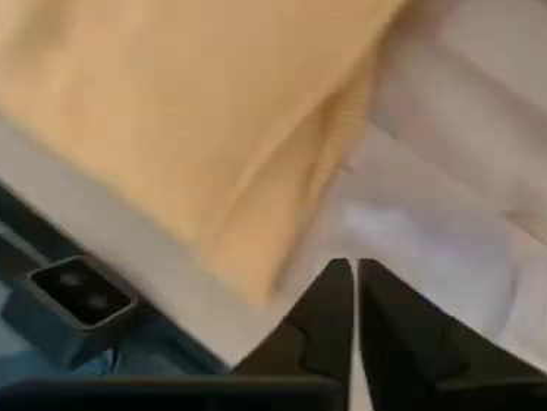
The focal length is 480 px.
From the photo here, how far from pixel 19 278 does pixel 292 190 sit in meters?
0.133

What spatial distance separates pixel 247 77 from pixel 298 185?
0.064 m

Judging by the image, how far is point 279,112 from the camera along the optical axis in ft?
0.792

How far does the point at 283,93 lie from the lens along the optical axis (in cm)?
24.1

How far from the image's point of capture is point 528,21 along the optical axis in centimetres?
21.1

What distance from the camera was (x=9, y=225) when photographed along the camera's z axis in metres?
0.288

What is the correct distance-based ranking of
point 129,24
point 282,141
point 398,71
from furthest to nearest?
point 129,24 → point 398,71 → point 282,141

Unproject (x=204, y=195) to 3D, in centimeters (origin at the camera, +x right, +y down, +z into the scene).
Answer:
(-3.2, -0.5, 23.0)

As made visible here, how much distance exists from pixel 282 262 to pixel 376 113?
8.6 cm

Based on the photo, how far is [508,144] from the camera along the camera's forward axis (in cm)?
21.7

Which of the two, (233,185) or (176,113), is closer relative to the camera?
(233,185)

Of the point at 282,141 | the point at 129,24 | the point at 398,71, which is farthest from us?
the point at 129,24

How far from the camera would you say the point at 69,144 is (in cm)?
25.4

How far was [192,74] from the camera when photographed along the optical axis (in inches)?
9.58

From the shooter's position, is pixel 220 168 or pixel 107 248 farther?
pixel 107 248

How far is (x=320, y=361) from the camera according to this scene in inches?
2.43

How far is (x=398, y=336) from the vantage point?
0.230 ft

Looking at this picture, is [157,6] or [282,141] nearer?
[282,141]

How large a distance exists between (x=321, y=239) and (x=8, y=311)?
0.492 ft

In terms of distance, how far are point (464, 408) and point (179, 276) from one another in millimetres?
228

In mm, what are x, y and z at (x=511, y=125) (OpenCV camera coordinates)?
(114, -38, 216)

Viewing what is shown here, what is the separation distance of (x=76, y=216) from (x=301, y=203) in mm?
134

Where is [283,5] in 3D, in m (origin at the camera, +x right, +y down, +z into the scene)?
(0.006, -0.101, 0.237)
